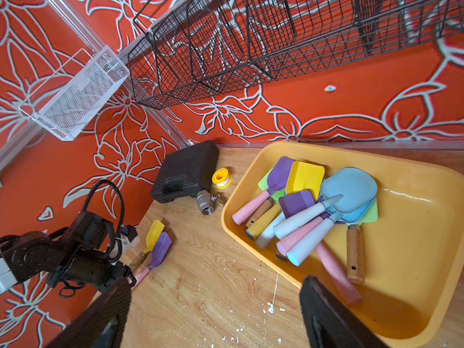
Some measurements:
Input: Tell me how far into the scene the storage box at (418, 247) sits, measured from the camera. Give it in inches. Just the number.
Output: 12.1
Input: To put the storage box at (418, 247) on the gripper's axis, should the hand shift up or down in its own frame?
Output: down
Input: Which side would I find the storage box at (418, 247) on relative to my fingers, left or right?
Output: right
